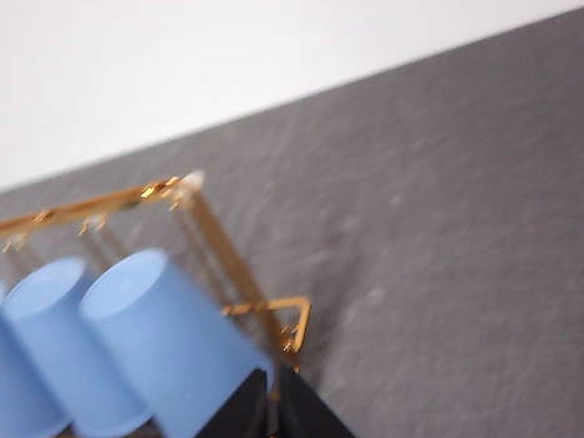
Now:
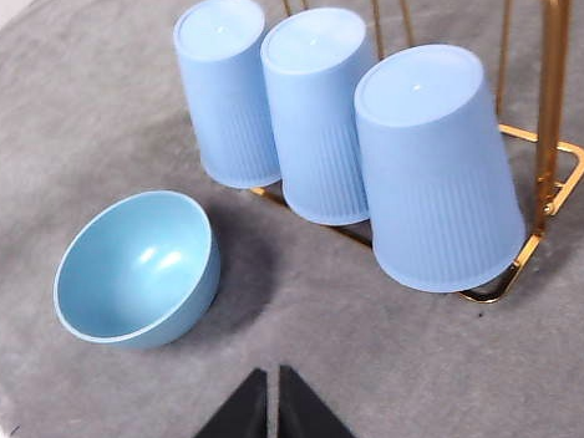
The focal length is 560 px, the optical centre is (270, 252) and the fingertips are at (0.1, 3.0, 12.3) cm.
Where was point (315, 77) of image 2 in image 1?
[51, 309]
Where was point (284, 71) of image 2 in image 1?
[24, 314]
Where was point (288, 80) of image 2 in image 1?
[30, 319]
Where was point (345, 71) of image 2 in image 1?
[75, 297]
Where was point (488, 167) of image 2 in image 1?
[203, 318]
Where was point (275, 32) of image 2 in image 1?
[14, 293]
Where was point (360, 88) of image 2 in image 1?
[85, 300]
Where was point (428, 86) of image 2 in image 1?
[133, 278]
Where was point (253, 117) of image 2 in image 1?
[22, 372]
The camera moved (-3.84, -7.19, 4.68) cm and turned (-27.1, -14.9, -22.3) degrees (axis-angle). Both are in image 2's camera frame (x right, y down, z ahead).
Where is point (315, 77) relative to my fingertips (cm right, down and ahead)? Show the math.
Match in image 1: (51, 309)
Lens distortion: small
Corrected for the turn = (51, 309) rotated by (27.1, 14.9, 22.3) degrees = (241, -20)
Parallax in y = -20 - 77 = -97 px
Pixels from centre = -20 - 252 = -272 px
Depth = (focal length * move down - pixels from centre * move ahead) / parallax = (560 * (-7.19) - (-272) * 4.68) / (-97) = (-4026.4 - (-1272.96)) / (-97) = -2753.44 / (-97) = 28.4 cm
Right of the camera = (x - centre x) * depth / focal length = (315 - 270) * 28.4 / 560 = 2.3 cm
Down from the camera = (y - centre y) * depth / focal length = (77 - 252) * 28.4 / 560 = -8.9 cm
From the fingertips = (right, down, depth) - fingertips = (2.3, -8.9, 28.4) - (0.1, 3.0, 12.3) = (2.2, -11.9, 16.1) cm
Would the fingertips close on that exact spot? no
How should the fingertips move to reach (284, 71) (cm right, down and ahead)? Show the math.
Match in image 1: (24, 314)
Lens distortion: small
Corrected for the turn = (24, 314) rotated by (27.1, 14.9, 22.3) degrees = (215, -24)
Parallax in y = -24 - 71 = -95 px
Pixels from centre = -24 - 252 = -276 px
Depth = (focal length * move down - pixels from centre * move ahead) / parallax = (560 * (-7.19) - (-276) * 4.68) / (-95) = (-4026.4 - (-1291.68)) / (-95) = -2734.72 / (-95) = 28.8 cm
Right of the camera = (x - centre x) * depth / focal length = (284 - 270) * 28.8 / 560 = 0.7 cm
Down from the camera = (y - centre y) * depth / focal length = (71 - 252) * 28.8 / 560 = -9.3 cm
From the fingertips = (right, down, depth) - fingertips = (0.7, -9.3, 28.8) - (0.1, 3.0, 12.3) = (0.6, -12.3, 16.5) cm
Would the fingertips close on that exact spot? no
